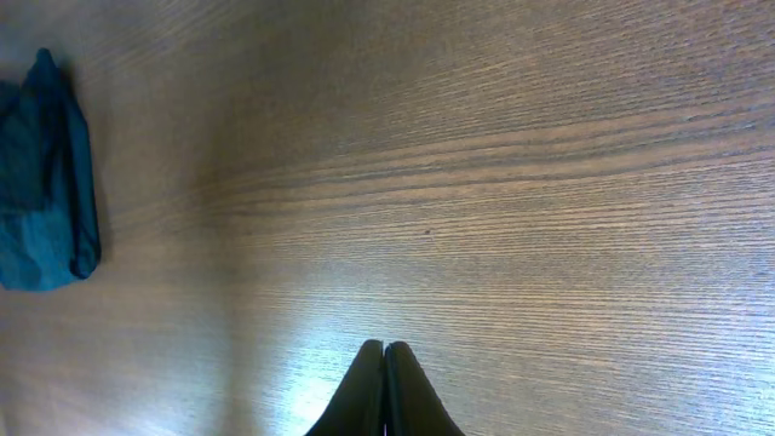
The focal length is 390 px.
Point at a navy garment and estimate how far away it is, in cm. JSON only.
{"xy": [50, 235], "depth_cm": 46.0}
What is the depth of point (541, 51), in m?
0.212
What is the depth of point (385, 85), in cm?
26.1
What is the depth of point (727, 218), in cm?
18.1
